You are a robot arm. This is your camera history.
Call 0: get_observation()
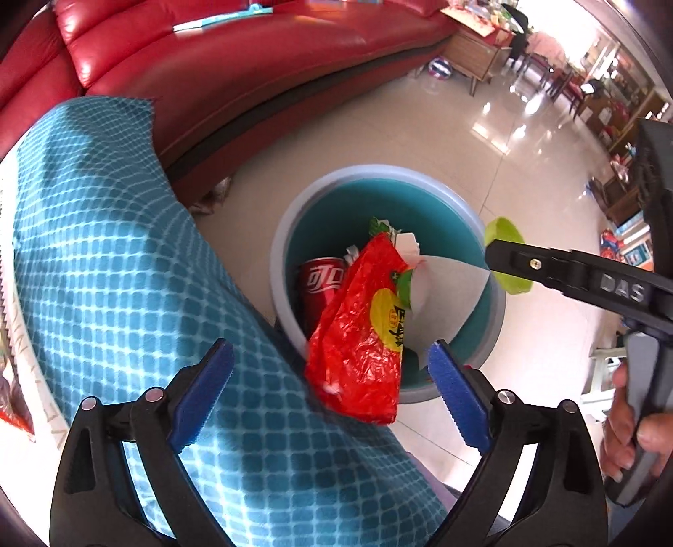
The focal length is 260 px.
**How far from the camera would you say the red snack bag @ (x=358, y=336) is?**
19.1 cm

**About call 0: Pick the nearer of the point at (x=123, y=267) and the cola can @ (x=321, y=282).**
The point at (x=123, y=267)

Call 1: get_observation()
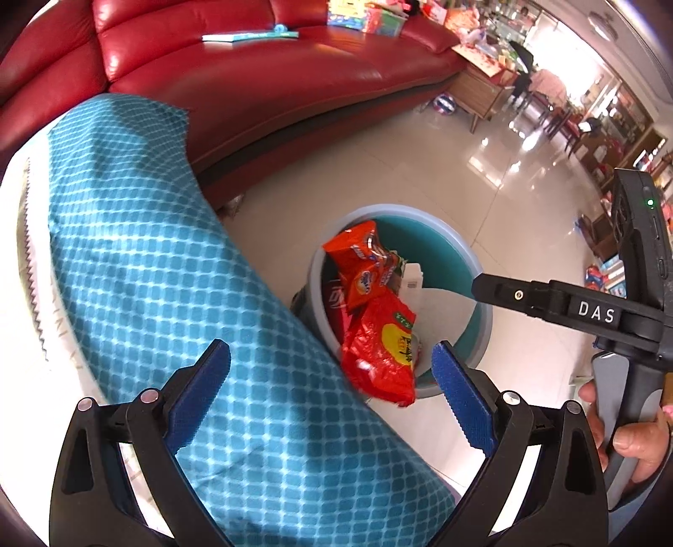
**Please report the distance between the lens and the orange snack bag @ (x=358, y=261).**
28.3 cm

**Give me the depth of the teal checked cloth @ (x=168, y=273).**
15.6 cm

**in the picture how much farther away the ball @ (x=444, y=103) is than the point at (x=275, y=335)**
114.0 cm

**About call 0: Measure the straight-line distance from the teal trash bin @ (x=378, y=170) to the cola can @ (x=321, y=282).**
13.3 cm

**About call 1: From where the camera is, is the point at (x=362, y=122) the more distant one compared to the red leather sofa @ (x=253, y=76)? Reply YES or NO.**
YES

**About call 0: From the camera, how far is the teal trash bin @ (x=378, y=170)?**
25.0 cm

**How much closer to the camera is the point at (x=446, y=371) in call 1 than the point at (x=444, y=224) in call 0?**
18.7 cm

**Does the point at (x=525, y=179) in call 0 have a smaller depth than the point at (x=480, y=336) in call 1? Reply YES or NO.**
NO

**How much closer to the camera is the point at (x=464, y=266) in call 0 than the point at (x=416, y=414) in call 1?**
34.1 cm

